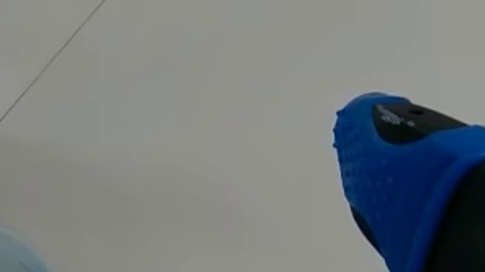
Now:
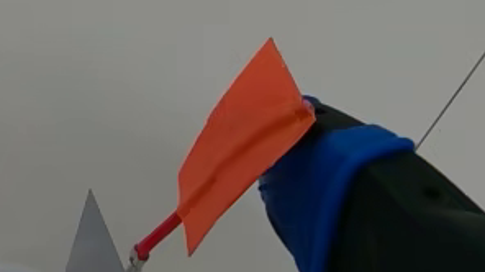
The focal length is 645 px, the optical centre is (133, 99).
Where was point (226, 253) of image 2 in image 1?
out of view
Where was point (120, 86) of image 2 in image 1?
out of view
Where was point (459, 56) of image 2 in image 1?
out of view
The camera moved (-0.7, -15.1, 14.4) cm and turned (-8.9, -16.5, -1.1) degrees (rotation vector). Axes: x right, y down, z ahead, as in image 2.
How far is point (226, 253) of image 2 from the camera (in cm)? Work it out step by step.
Same point in image 1: out of view, so can't triangulate
Estimated depth ≈ 25.5 cm
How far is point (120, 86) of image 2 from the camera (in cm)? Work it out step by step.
Same point in image 1: out of view, so can't triangulate
Estimated depth ≈ 30.5 cm
